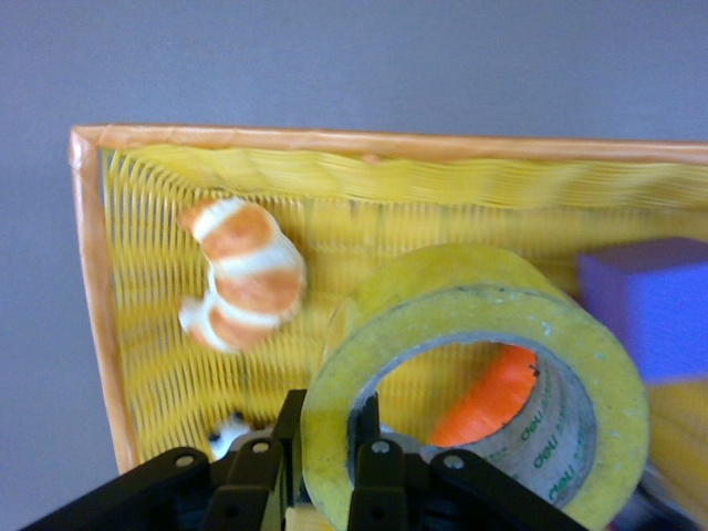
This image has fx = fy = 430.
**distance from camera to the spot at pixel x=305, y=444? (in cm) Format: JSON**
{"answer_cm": 13.9}

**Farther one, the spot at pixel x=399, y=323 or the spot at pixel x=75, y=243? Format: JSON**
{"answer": "spot at pixel x=75, y=243"}

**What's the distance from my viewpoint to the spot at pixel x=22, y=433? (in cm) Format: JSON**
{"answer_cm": 35.6}

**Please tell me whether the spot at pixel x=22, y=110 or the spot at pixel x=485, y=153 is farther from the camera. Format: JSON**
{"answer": "spot at pixel x=22, y=110"}

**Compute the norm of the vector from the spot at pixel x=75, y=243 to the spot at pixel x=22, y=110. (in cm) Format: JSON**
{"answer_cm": 9.5}

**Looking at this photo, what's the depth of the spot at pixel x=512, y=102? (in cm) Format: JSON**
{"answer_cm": 26.2}

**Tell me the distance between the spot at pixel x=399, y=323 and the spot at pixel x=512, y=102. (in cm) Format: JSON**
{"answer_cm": 19.9}

